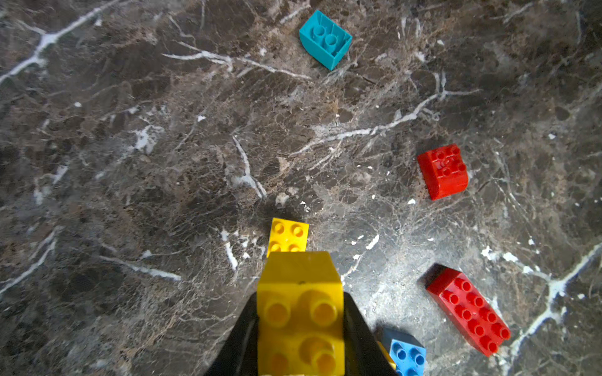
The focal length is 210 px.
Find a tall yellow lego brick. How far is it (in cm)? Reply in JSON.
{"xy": [299, 287], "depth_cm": 7.5}
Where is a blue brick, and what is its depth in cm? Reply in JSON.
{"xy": [324, 39], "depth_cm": 22.4}
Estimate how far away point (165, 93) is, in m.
0.234
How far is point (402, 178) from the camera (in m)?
0.227
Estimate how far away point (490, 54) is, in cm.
24.9
